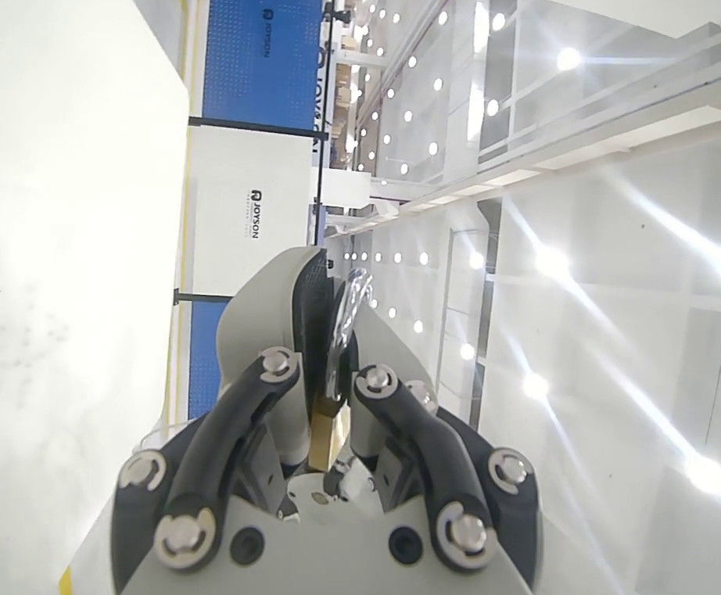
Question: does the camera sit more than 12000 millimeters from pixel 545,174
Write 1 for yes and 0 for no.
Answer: 0

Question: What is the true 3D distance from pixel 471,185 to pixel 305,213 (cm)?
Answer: 487.4 centimeters

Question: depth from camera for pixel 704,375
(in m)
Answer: 4.808 meters

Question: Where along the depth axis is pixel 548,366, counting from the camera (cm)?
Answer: 644.0 centimeters

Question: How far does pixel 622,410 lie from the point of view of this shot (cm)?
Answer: 552.8 centimeters

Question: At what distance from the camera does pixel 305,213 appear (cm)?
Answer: 318.0 centimeters

